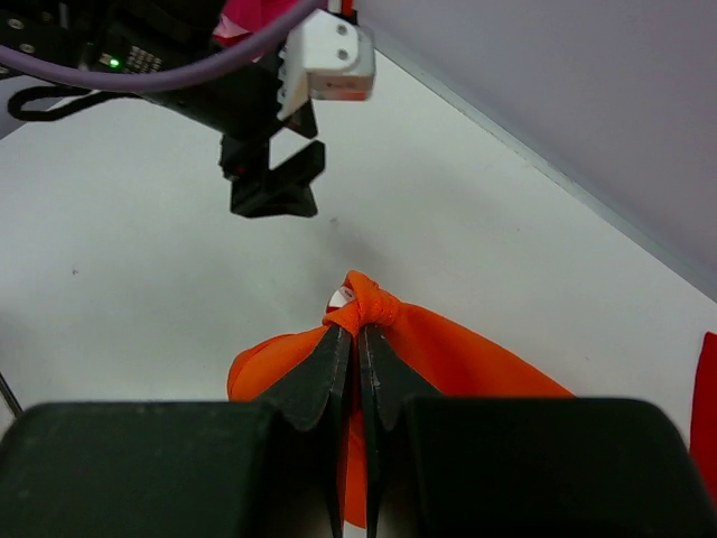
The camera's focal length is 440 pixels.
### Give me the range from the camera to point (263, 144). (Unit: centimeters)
I'd estimate 32.6 cm.

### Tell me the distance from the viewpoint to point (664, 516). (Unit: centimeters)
Depth: 2.8 cm.

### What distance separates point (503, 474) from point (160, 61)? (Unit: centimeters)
Best guess: 29.2 cm.

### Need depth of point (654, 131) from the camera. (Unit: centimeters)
Approximately 47.2 cm.

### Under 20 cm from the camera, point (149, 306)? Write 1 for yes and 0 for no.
0

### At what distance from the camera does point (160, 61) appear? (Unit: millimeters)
Estimated at 257 mm.

